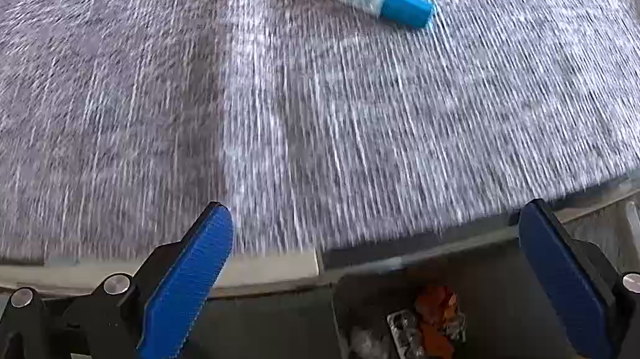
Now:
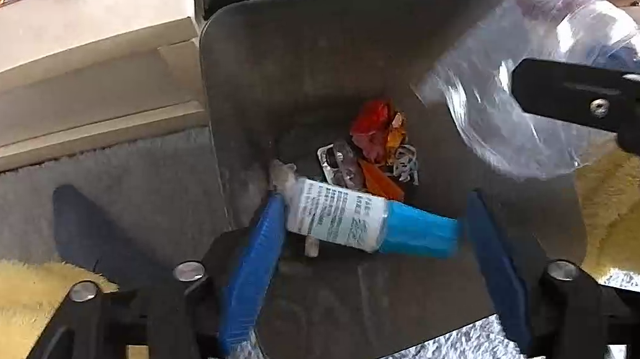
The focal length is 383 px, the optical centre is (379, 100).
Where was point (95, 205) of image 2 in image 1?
[195, 344]
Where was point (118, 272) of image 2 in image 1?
out of view
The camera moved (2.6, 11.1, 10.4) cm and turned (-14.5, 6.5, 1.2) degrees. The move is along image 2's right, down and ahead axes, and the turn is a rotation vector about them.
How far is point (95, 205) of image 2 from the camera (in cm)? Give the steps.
In image 1: (195, 344)
Lens distortion: too large to triangulate
Depth by eye ≈ 32.0 cm
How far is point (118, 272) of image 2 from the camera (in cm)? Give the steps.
In image 1: out of view, so can't triangulate
Depth by eye ≈ 30.5 cm
